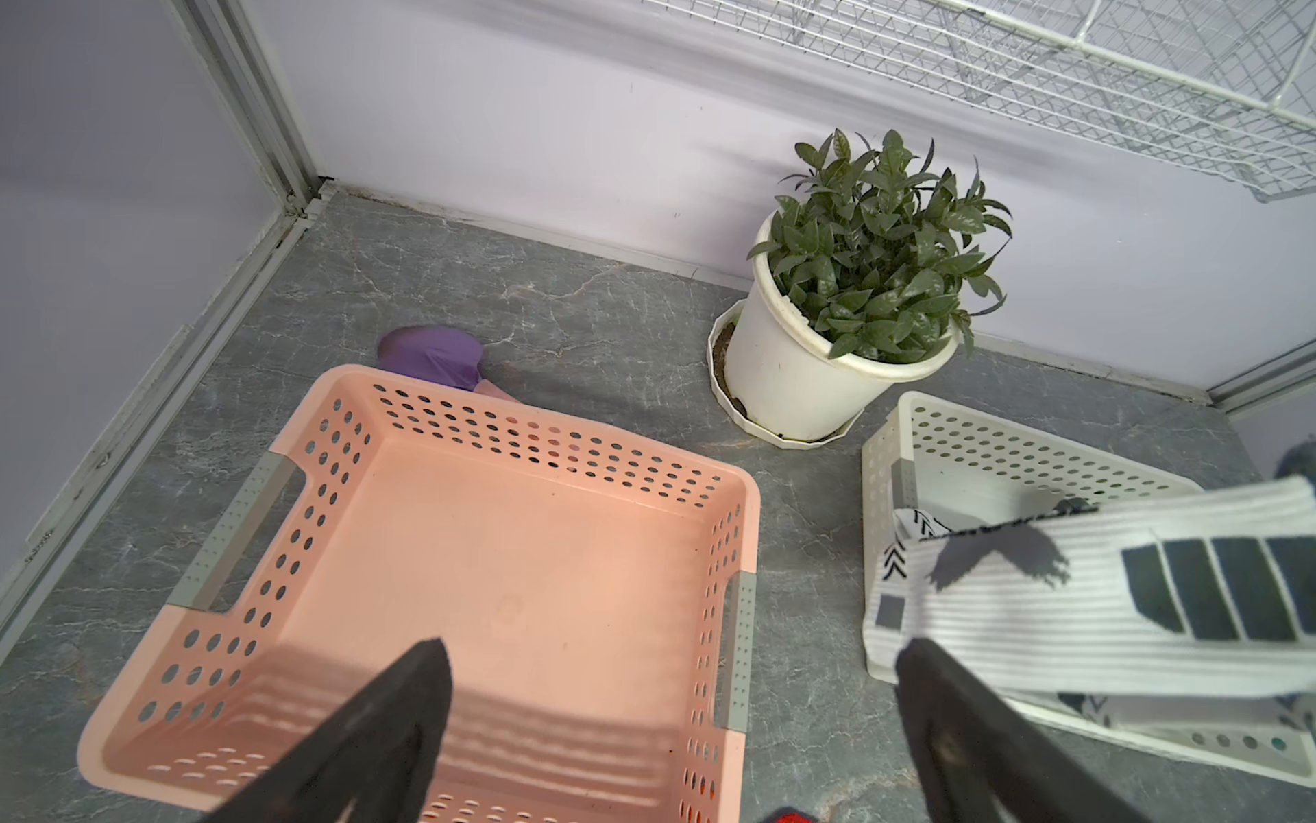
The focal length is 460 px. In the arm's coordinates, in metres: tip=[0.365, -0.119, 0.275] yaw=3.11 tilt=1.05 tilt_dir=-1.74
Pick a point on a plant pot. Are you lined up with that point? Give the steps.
Plant pot: at (802, 392)
Spot straight below the gripper: (578, 704)
Error right in the image ≈ 0.153 m
Error up in the image ≈ 0.197 m
Image right, in the arm's axes = (cos(yaw), sin(yaw)) = (cos(3.11), sin(3.11)) = (-1.000, 0.032)
Image up, in the arm's axes = (-sin(yaw), cos(yaw)) = (-0.032, -1.000)
Move = error right × image right + error up × image up = 0.153 × (-1.000, 0.032) + 0.197 × (-0.032, -1.000) = (-0.159, -0.192) m
Target = tip + move = (0.365, -0.119) + (-0.159, -0.192) = (0.206, -0.311) m
Distance to move = √((-0.159)² + (-0.192)²) = 0.249 m
Lined up (within 0.02 m)? 0.249 ≥ 0.02, so no
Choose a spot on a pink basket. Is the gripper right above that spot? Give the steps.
Pink basket: at (491, 524)
Spot straight below the gripper: (578, 704)
Error right in the image ≈ -0.076 m
Error up in the image ≈ 0.110 m
Image right, in the arm's axes = (cos(yaw), sin(yaw)) = (cos(3.11), sin(3.11)) = (-1.000, 0.032)
Image up, in the arm's axes = (-sin(yaw), cos(yaw)) = (-0.032, -1.000)
Move = error right × image right + error up × image up = -0.076 × (-1.000, 0.032) + 0.110 × (-0.032, -1.000) = (0.072, -0.112) m
Target = tip + move = (0.365, -0.119) + (0.072, -0.112) = (0.437, -0.231) m
Distance to move = √(0.072² + (-0.112)²) = 0.133 m
Lined up (within 0.02 m)? 0.133 ≥ 0.02, so no
